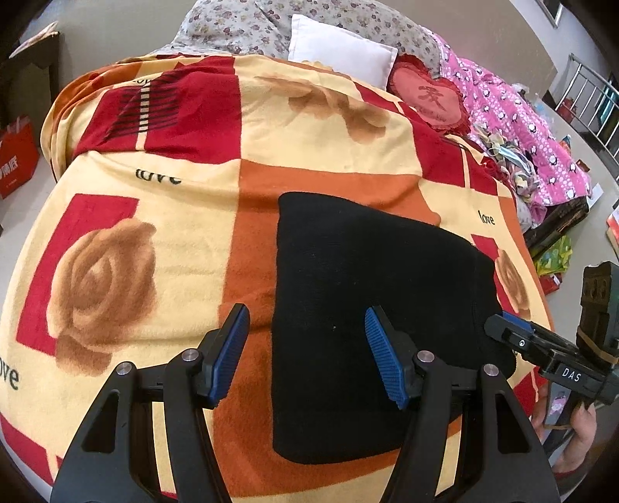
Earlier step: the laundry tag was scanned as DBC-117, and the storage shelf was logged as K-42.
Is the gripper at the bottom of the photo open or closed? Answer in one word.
Open

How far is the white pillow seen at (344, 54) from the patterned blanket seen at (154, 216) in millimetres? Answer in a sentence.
The distance from the white pillow seen at (344, 54) to the patterned blanket seen at (154, 216) is 774 mm.

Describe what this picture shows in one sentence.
A gripper with blue pads reaches over a folded black cloth on a bed with a colourful rose-patterned cover, with cushions behind and a hand holding another device at the right.

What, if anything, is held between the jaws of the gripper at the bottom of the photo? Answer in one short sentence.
Nothing is held between its jaws.

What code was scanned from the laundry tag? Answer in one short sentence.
The laundry tag was scanned as DBC-117.

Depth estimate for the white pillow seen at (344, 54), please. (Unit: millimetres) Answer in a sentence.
Along the camera's viewing axis, the white pillow seen at (344, 54) is 567 mm out.

